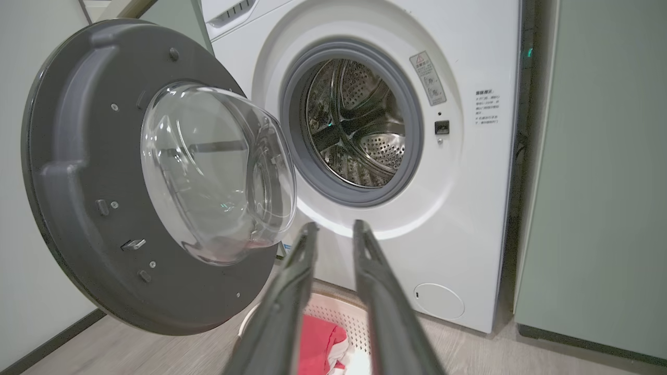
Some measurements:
Q: What distance separates point (x=61, y=87) from the camera?
A: It's 0.219 m away.
Q: What's the camera depth reading for point (x=526, y=326)?
A: Roughly 0.514 m from the viewpoint.
Q: How far from point (x=373, y=29) is point (x=61, y=87)?
A: Roughly 0.395 m.
Q: Estimate, in the real 3D scene, the distance from point (x=225, y=227) to point (x=498, y=258).
A: Close to 0.464 m.
Q: Tell me the distance from the viewpoint to point (x=498, y=258).
A: It's roughly 0.454 m from the lens.
Q: Which is closest to the camera between point (x=194, y=126) and point (x=401, y=41)?
A: Point (x=194, y=126) is closest.
Q: Need depth of point (x=225, y=227) from the camera.
A: Depth: 0.355 m.
Q: the camera and point (x=373, y=29) more than 0.6 m apart? True or false?
A: False
